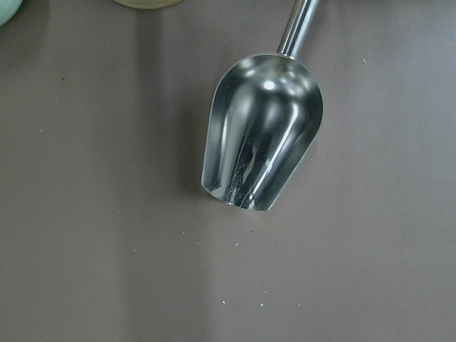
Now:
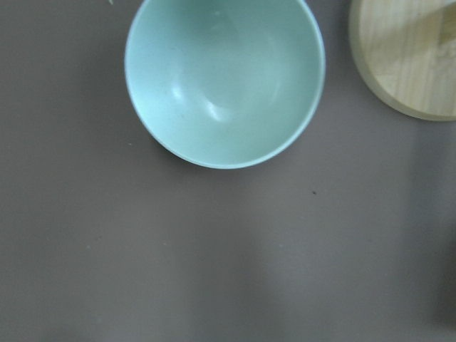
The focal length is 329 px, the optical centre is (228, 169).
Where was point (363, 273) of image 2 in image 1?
[120, 151]
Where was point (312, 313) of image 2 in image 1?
[83, 195]
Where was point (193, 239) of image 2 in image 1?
out of view
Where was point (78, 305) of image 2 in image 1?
out of view
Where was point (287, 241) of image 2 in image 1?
[53, 127]
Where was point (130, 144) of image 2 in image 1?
out of view
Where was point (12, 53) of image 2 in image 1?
out of view
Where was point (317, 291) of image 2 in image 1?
[84, 173]
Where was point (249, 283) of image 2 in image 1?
[25, 172]
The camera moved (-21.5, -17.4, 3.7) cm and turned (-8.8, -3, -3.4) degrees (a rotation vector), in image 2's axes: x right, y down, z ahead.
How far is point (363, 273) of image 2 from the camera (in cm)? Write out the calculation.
Match in image 1: (120, 151)
Lens distortion: small
Without the rotation = (120, 151) rotated by (8.8, 3, 3.4) degrees = (139, 94)
Shift in x = 139 - 363 = -224 px
Pixels from centre = 139 - 228 = -89 px
Depth = (focal length * move right - pixels from centre * move ahead) / shift = (329 * (-21.5) - (-89) * 3.7) / (-224) = (-7073.5 - (-329.3)) / (-224) = -6744.2 / (-224) = 30.1 cm
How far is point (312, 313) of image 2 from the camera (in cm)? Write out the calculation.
Match in image 1: (83, 195)
Lens distortion: small
Without the rotation = (83, 195) rotated by (8.8, 3, 3.4) degrees = (103, 136)
Shift in x = 103 - 312 = -209 px
Pixels from centre = 103 - 228 = -125 px
Depth = (focal length * move right - pixels from centre * move ahead) / shift = (329 * (-21.5) - (-125) * 3.7) / (-209) = (-7073.5 - (-462.5)) / (-209) = -6611 / (-209) = 31.6 cm
